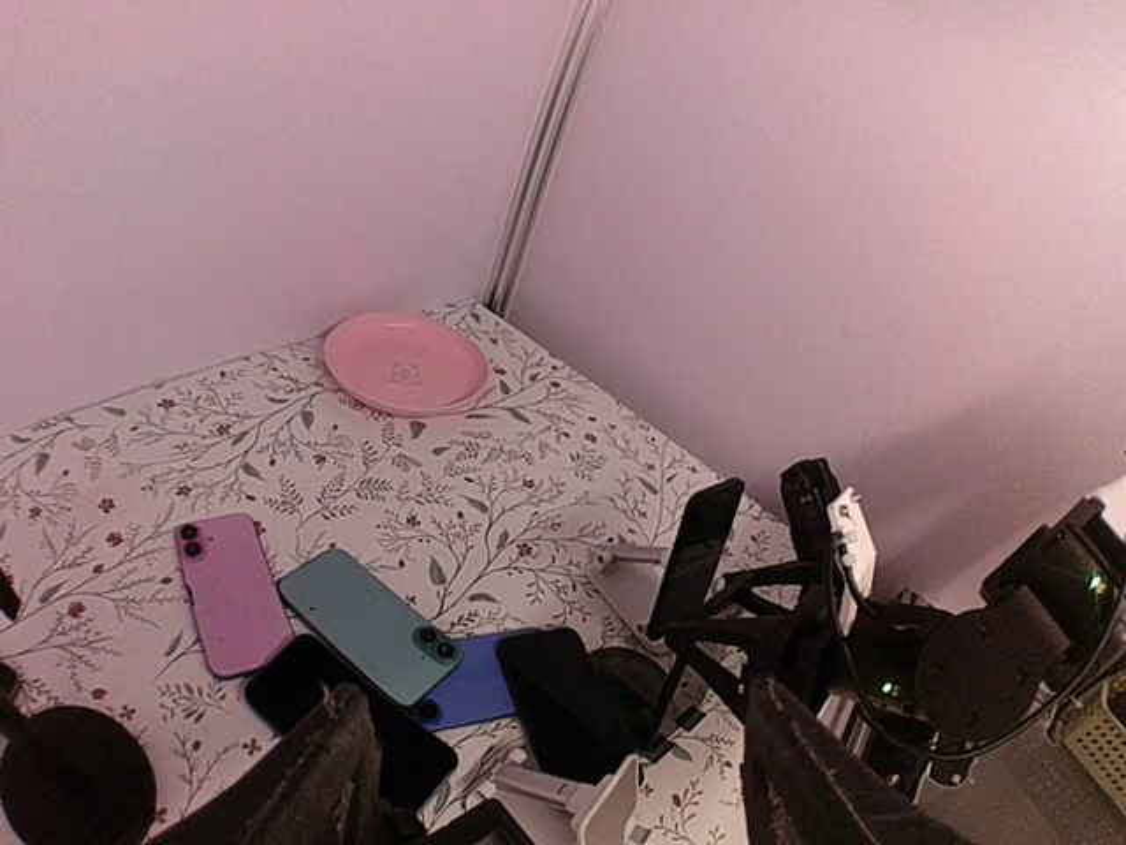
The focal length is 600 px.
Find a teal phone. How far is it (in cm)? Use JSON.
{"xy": [358, 615], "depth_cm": 42.1}
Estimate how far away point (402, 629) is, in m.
0.423
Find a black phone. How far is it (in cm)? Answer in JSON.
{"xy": [287, 687], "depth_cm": 35.4}
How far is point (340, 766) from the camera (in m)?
0.077
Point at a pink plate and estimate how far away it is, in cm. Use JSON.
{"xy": [405, 365], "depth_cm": 70.7}
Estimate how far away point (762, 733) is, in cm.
8.4
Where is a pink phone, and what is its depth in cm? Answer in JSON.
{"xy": [243, 629], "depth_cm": 38.0}
